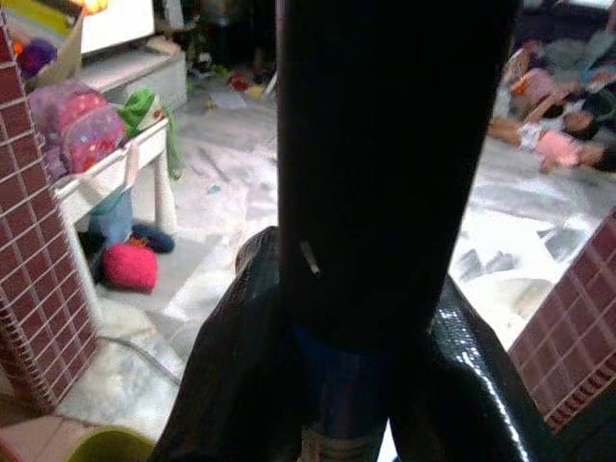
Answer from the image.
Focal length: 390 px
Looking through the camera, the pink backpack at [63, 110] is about 80.7cm away.
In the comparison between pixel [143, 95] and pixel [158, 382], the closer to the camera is pixel [158, 382].
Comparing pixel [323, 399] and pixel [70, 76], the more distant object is pixel [70, 76].
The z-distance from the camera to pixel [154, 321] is 100.5cm.
